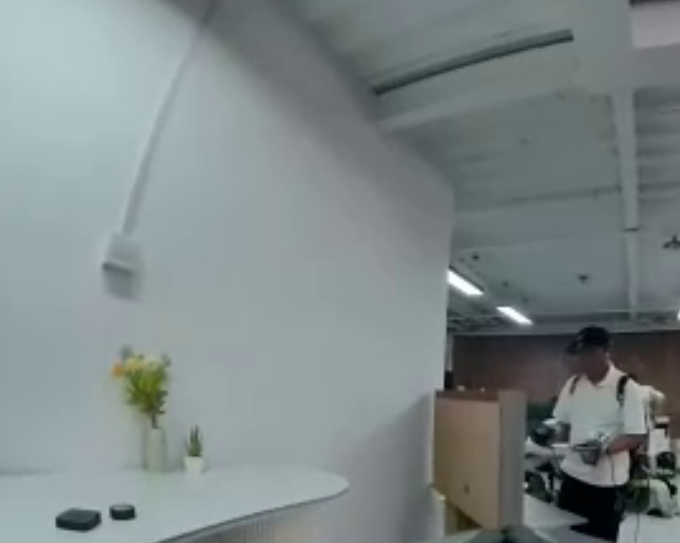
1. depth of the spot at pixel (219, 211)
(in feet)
Approximately 4.6 ft.
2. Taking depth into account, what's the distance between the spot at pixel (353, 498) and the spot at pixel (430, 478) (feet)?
Approximately 2.4 ft.
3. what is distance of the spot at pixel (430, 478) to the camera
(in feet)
Approximately 6.9 ft.
